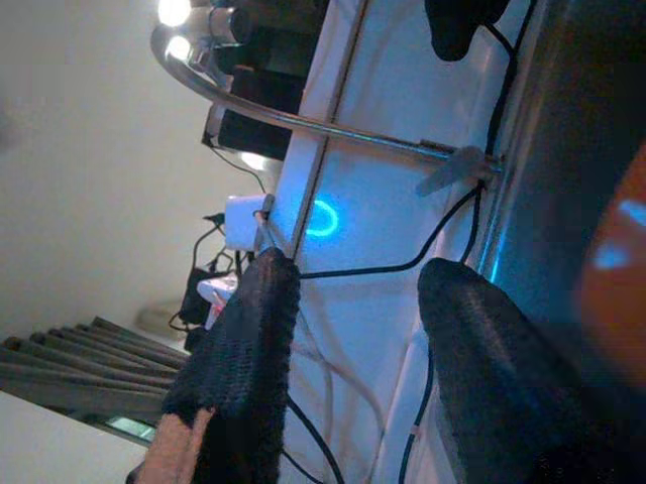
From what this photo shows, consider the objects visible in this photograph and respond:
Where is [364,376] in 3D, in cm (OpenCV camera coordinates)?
(4.5, 15.6, 48.6)

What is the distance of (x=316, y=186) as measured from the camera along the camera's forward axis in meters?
0.495

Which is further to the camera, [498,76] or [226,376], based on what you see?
[498,76]

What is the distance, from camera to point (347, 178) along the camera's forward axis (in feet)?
1.610

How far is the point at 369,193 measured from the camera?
1.601 ft

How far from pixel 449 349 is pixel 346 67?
1.555 ft

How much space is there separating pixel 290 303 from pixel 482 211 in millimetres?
397

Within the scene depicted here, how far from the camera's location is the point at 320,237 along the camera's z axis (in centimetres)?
49.4

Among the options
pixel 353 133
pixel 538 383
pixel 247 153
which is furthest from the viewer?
pixel 247 153

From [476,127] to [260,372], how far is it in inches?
18.72

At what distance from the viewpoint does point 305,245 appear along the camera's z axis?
495mm

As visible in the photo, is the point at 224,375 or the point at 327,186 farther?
the point at 327,186

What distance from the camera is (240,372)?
2.51 inches

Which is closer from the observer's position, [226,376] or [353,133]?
[226,376]

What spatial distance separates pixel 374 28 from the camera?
0.494m

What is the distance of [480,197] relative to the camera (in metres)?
0.446

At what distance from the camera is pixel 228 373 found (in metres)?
0.064

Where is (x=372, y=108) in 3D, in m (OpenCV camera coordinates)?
(0.056, -0.167, 0.495)

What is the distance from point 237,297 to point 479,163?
0.365 m

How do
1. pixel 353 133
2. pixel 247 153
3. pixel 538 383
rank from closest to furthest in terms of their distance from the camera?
1. pixel 538 383
2. pixel 353 133
3. pixel 247 153

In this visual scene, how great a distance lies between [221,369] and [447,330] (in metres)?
0.045

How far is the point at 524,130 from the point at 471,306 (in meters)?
0.372

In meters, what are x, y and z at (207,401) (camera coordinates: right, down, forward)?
(-0.018, 0.023, 0.061)
